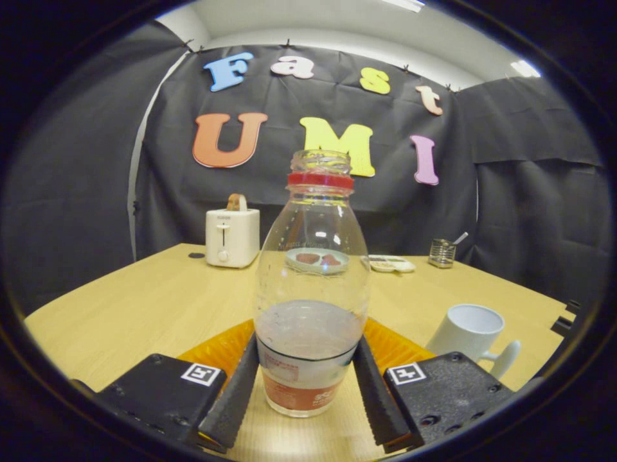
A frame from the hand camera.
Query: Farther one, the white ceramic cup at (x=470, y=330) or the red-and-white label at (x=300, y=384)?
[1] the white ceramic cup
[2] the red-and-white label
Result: [1] the white ceramic cup
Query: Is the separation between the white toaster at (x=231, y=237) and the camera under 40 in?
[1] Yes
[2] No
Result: [1] Yes
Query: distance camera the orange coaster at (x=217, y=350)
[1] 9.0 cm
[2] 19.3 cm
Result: [1] 9.0 cm
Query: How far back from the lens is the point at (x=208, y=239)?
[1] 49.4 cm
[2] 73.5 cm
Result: [1] 49.4 cm
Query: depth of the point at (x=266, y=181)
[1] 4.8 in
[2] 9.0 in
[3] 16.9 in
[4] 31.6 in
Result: [4] 31.6 in
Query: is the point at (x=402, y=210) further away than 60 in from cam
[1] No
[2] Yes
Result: [1] No
